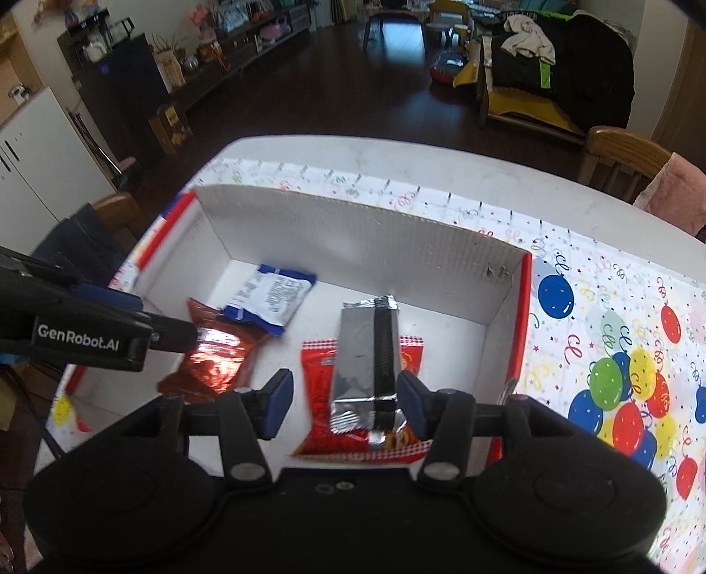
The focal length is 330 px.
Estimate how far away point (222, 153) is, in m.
0.470
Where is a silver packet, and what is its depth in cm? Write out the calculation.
Pixel: (366, 369)
Edge pixels: (334, 365), (400, 363)
Apparent size = √((400 - 334)² + (365 - 363)²) = 66 px
True size ≈ 4.6 cm
Depth = focal length · true size / apparent size = 330 · 4.6 / 66 = 23.0 cm
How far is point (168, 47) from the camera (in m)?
1.749
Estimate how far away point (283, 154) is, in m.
0.441
